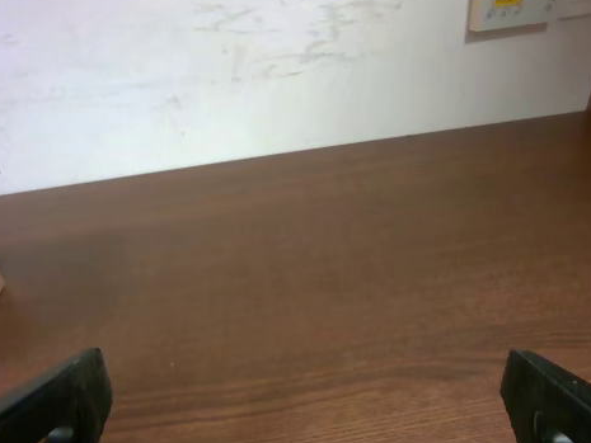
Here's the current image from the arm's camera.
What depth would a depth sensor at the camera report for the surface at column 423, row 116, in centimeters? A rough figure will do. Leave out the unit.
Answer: 62
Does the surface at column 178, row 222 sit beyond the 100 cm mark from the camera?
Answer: Nope.
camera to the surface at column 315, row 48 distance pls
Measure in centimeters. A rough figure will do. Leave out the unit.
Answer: 55
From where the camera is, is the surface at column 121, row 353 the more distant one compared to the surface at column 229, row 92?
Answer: Nope.
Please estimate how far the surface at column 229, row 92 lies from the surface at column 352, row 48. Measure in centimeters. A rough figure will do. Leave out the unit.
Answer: 18
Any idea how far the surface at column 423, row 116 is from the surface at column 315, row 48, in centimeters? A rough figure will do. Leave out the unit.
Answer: 20
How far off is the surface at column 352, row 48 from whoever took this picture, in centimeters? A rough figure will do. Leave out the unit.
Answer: 56
